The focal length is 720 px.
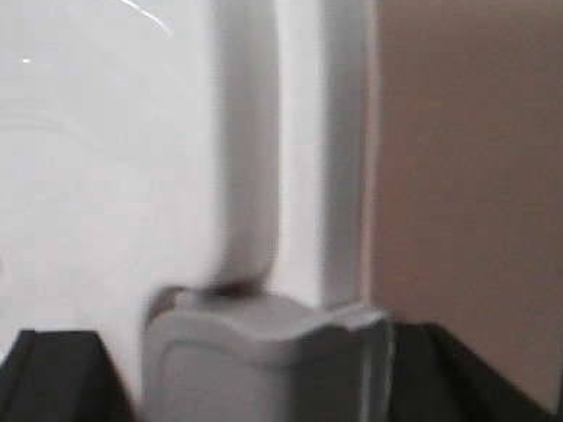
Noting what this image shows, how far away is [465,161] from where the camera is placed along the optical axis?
0.11m

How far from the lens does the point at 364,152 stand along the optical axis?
0.303ft

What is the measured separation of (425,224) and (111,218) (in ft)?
0.15

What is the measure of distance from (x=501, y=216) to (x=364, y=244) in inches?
1.26

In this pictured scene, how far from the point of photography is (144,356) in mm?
100

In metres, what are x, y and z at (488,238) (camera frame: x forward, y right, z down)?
(0.117, 0.032, 0.004)

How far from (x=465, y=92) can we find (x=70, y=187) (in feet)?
0.21

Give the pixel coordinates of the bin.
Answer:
(92, 102)

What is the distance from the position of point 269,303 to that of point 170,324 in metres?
0.01

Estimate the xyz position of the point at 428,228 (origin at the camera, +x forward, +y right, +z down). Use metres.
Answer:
(0.104, 0.021, 0.002)

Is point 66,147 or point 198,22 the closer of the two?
point 198,22

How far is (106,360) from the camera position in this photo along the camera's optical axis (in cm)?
10.8

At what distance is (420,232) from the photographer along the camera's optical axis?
0.337 ft

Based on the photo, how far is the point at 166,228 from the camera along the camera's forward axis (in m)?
0.10

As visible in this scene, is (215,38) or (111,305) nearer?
(215,38)

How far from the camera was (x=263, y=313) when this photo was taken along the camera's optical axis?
90 millimetres

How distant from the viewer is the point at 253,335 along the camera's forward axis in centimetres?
8.3
